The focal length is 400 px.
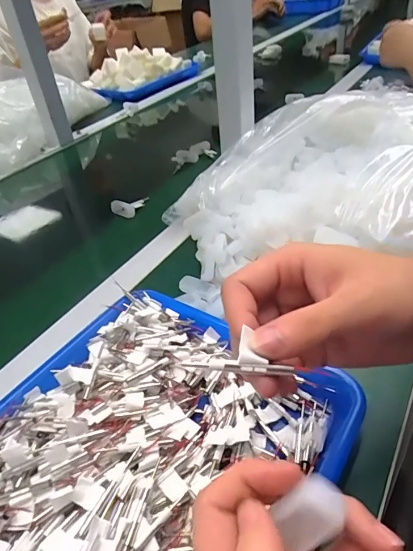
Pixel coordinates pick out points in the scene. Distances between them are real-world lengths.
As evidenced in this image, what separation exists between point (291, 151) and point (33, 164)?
51.7cm

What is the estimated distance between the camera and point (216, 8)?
480mm

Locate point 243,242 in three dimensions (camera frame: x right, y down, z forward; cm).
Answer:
(4.0, -3.5, 43.5)

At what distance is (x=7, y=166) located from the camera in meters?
0.743

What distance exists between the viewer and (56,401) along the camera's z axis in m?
0.310

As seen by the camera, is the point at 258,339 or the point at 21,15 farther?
the point at 21,15

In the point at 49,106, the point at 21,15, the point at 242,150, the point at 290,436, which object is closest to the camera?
the point at 290,436

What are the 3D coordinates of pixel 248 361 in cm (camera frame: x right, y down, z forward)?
(1.9, 4.0, 18.7)

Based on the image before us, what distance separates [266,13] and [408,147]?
4.780ft

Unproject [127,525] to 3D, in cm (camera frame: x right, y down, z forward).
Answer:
(-4.6, 14.7, 23.7)

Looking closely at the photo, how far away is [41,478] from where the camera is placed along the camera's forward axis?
25.9cm

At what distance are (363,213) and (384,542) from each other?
0.319 meters

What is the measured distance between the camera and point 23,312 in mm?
1037

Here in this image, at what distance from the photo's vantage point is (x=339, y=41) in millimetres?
1750

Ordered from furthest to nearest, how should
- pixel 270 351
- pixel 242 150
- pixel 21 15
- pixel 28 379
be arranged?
pixel 21 15 → pixel 242 150 → pixel 28 379 → pixel 270 351

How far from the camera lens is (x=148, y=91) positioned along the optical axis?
1050 mm

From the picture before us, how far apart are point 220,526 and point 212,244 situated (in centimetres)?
32.3

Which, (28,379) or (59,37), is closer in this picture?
(28,379)

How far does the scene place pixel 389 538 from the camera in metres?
0.163

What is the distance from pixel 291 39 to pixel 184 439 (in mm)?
1881

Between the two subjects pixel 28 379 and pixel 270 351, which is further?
pixel 28 379

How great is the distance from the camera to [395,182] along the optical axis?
418mm

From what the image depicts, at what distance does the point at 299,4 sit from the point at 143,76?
107.5cm
